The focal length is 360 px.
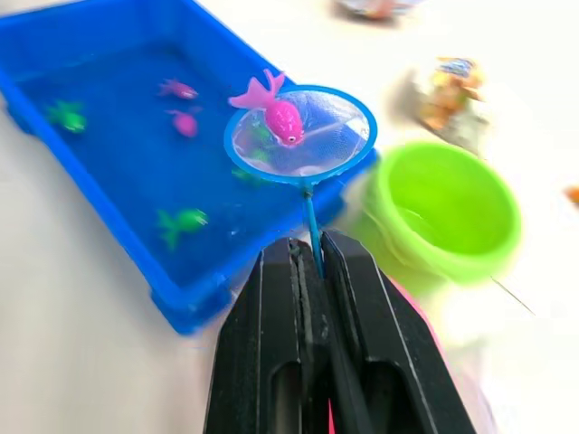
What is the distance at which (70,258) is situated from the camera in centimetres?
25.9

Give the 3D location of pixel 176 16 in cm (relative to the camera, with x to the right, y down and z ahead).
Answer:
(-11.5, -20.1, 35.7)

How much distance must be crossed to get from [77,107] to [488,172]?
351 mm

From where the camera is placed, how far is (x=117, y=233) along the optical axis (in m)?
0.212

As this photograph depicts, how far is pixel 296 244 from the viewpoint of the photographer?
0.267ft

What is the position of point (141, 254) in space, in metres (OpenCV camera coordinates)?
(-0.087, 0.024, 0.207)

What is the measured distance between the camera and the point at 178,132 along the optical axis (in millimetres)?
327

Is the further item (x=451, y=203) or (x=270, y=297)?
(x=451, y=203)

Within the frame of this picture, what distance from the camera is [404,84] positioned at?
463mm

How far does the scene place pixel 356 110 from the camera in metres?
0.180

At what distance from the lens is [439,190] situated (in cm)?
29.0

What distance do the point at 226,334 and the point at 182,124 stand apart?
0.959ft

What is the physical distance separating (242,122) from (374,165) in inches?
5.18

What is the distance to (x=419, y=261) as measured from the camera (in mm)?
225

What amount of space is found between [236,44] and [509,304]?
0.333 metres

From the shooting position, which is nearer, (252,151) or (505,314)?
(252,151)

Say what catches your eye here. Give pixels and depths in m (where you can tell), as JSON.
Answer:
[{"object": "net", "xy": [301, 134]}, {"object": "pink fish", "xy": [275, 114], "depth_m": 0.182}]

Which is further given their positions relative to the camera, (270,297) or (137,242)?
(137,242)
